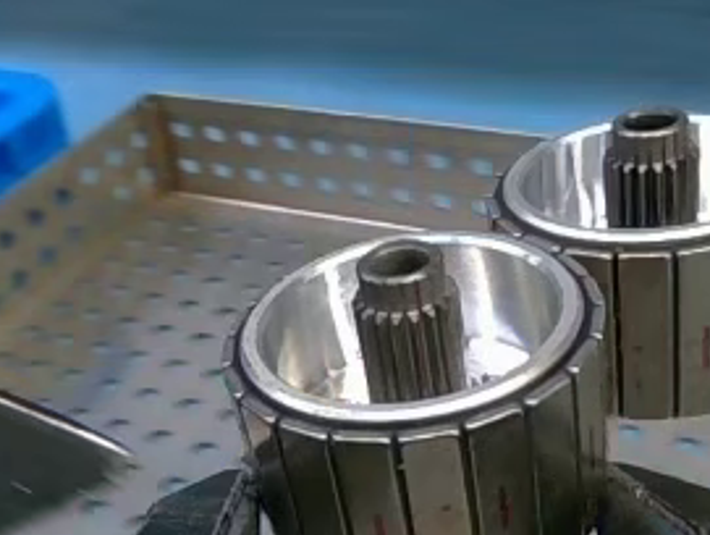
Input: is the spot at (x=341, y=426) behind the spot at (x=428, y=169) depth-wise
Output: No
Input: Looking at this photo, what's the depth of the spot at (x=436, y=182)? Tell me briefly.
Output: About 346 mm.
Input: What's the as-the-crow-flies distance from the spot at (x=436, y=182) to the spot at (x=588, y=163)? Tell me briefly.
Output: Around 226 mm.
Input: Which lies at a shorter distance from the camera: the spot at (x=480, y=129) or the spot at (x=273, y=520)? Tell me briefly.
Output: the spot at (x=273, y=520)
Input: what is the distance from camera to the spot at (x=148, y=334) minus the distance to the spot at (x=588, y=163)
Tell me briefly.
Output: Around 199 mm, I think.
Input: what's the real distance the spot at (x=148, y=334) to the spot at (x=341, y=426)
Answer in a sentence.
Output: I'd say 241 mm.
